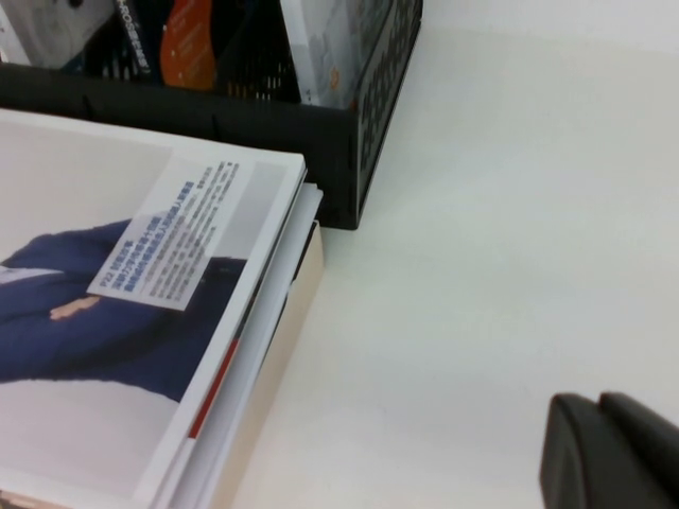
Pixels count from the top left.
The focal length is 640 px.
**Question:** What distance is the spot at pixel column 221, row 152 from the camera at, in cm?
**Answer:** 37.4

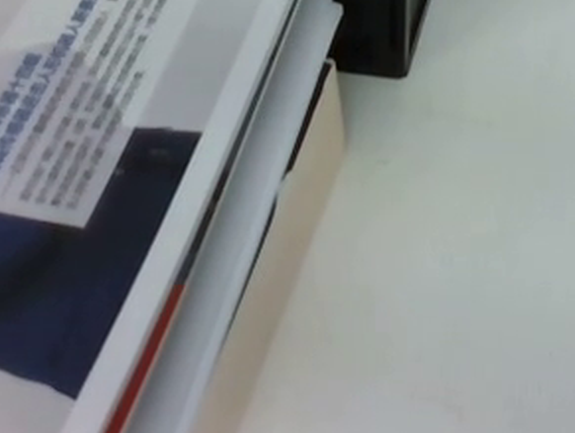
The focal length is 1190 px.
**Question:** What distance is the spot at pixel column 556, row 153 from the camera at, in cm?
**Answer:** 39.0

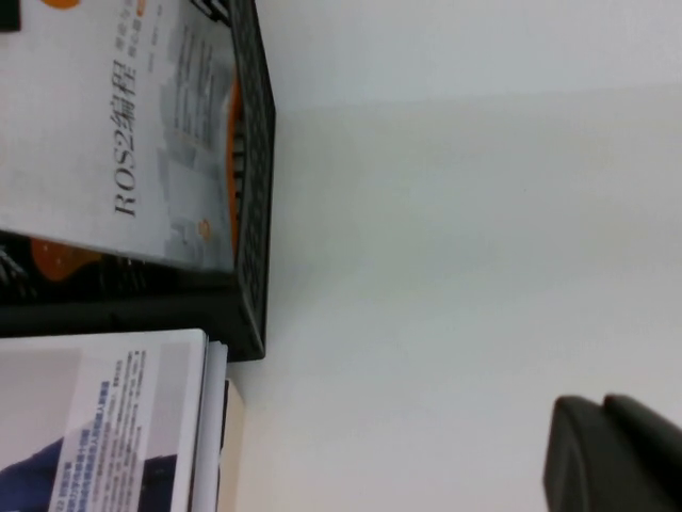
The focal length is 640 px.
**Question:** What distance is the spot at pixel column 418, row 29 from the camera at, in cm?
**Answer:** 54.9

